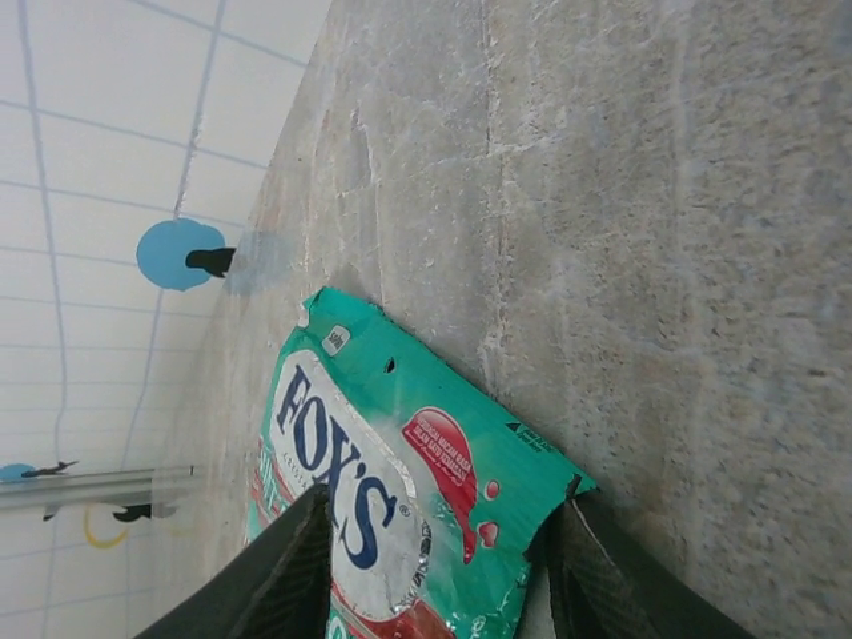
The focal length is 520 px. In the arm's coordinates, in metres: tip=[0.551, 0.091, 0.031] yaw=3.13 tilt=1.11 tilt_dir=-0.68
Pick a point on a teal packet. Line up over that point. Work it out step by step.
Teal packet: pixel (400, 453)
Spot straight below the gripper: (458, 508)
Gap right in the image ≈ -0.018 m
Gap up in the image ≈ 0.009 m
Image right, in the arm's axes = (cos(yaw), sin(yaw)) = (cos(3.13), sin(3.13)) = (-1.000, 0.012)
Image up, in the arm's axes = (-sin(yaw), cos(yaw)) = (-0.012, -1.000)
Move = gap right * image right + gap up * image up = -0.018 * (-1.000, 0.012) + 0.009 * (-0.012, -1.000) = (0.018, -0.009) m
Target = tip + move = (0.551, 0.091) + (0.018, -0.009) = (0.569, 0.082) m
Distance to move = sqrt(0.018^2 + (-0.009)^2) = 0.02012 m
Lined up to begin with (within 0.02 m)? 0.02012 >= 0.02, so no
